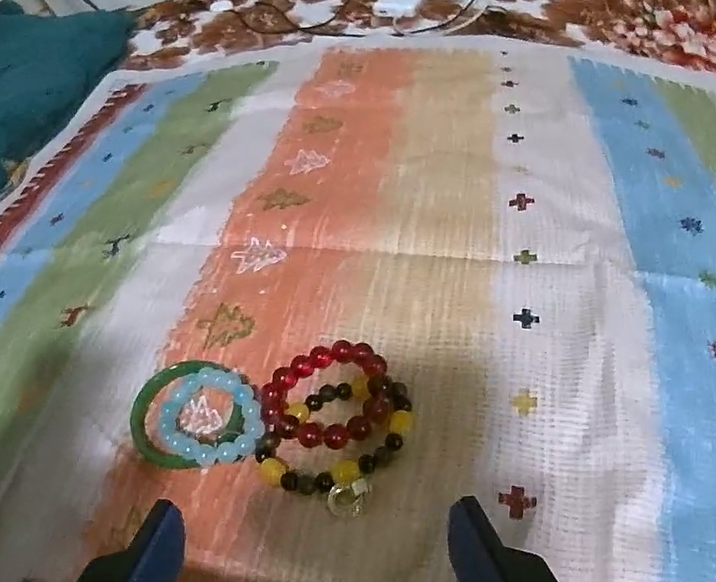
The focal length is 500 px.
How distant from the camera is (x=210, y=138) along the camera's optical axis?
1.707ft

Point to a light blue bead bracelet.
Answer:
(208, 418)

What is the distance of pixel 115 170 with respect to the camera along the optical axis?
0.52 metres

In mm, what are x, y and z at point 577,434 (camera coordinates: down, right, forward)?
(71, 118, 241)

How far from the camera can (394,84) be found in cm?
54.6

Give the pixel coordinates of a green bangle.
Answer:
[139, 427]

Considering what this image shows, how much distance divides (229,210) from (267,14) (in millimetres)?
576

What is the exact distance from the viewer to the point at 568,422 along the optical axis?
247 millimetres

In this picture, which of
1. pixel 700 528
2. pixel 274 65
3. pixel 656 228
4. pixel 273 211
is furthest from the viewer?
pixel 274 65

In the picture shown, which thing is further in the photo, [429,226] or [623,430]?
[429,226]

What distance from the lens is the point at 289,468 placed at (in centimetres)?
25.0

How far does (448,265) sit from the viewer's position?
33.8 cm

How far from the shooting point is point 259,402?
10.74 inches

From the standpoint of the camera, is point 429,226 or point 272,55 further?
point 272,55

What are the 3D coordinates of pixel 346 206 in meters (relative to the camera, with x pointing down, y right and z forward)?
(-0.068, -0.008, 0.399)

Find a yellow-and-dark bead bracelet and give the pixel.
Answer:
[326,479]

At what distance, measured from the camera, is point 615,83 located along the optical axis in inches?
20.57

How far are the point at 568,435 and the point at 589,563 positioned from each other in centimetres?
7.1

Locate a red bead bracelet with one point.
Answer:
[330, 397]

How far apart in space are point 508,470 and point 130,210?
0.40 meters

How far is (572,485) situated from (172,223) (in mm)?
369
